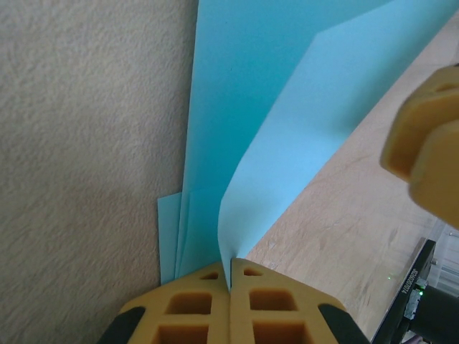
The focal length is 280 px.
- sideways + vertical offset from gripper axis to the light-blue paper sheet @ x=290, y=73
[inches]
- Move the gripper 0.8 inches to the right and 2.4 inches up.
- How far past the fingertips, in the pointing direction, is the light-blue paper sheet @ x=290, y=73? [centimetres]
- Roughly 2.9 centimetres.
